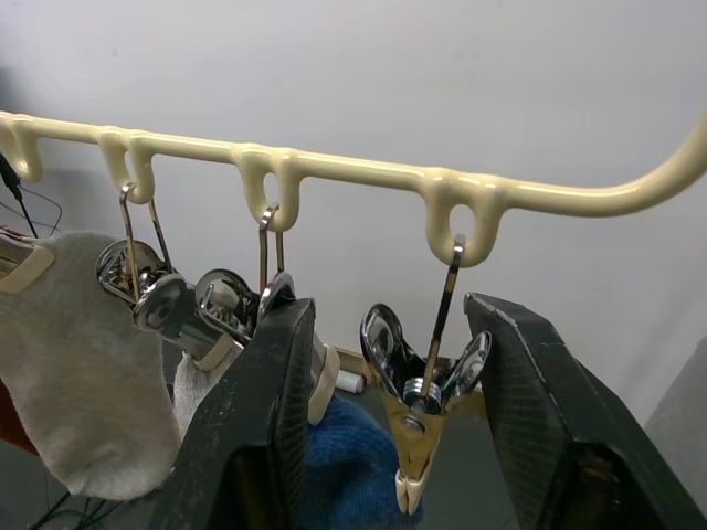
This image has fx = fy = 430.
1. Is the spot at 468,27 nearer to the point the photo was taken from than the spot at 271,369? True or false?
false
2. How far away does the spot at 503,367 sit from the point where this was shot? Answer in inches. Just the number.
3.3
3. Give me the direct distance from the spot at 491,29 to the spot at 271,369. Answer in inches. Just the number.
30.8
4. What's the camera's distance to the spot at 565,362? Answer in inches. Just the number.
2.8
5. I want to know how far the spot at 503,367 is from the spot at 610,403. Answer in inches. Just the number.
0.8
6. What's the distance to the spot at 245,172 from the camera position? Answer in inches. Just the number.
4.8
7. Along the viewing direction, how far away is the spot at 491,29? Answer in inches. Just the number.
27.5
